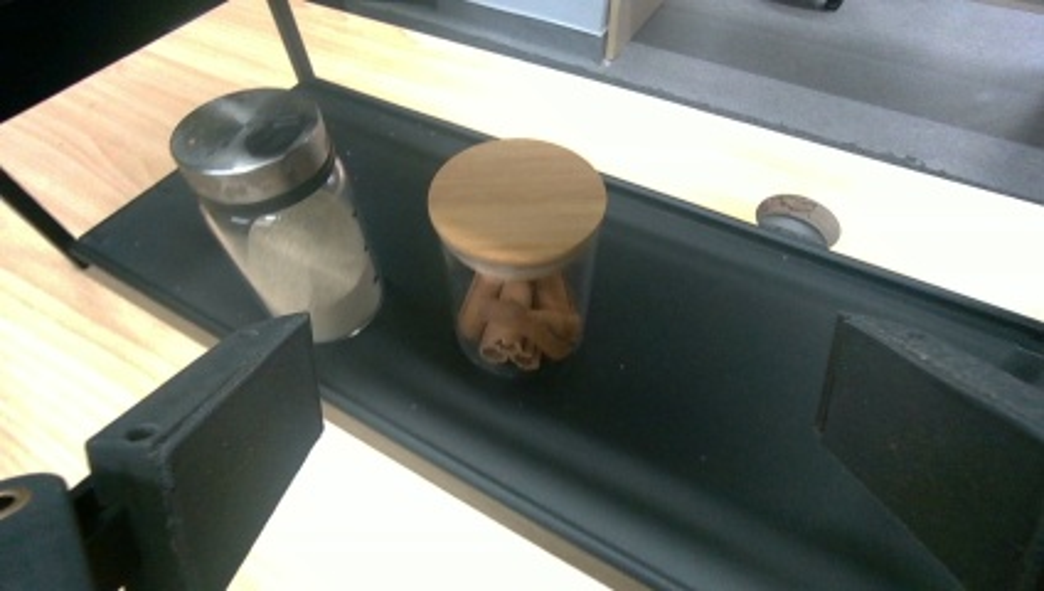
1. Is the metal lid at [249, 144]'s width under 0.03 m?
No
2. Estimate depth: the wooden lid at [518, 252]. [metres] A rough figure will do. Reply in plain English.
Somewhere near 0.18 m.
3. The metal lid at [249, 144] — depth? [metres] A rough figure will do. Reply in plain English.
The metal lid at [249, 144] sits about 0.18 m away.
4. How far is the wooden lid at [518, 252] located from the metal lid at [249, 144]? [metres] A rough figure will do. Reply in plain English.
Roughly 0.10 m.
